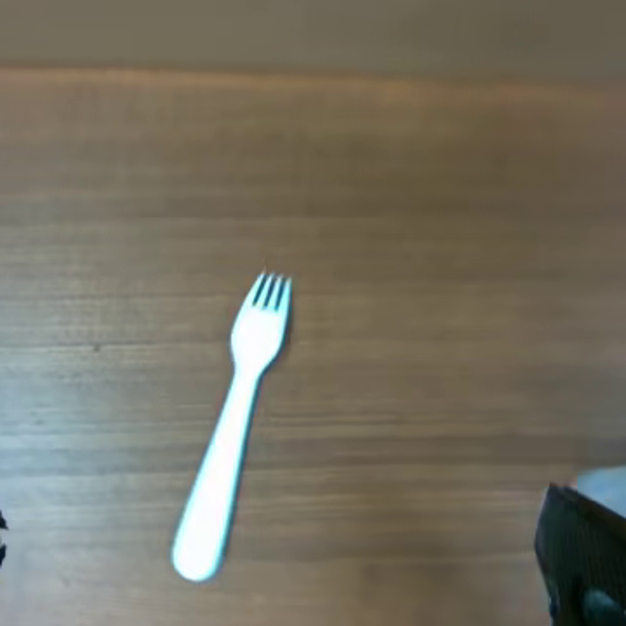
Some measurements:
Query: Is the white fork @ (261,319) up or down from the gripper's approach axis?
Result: down
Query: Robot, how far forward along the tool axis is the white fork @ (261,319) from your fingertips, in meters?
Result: 0.206
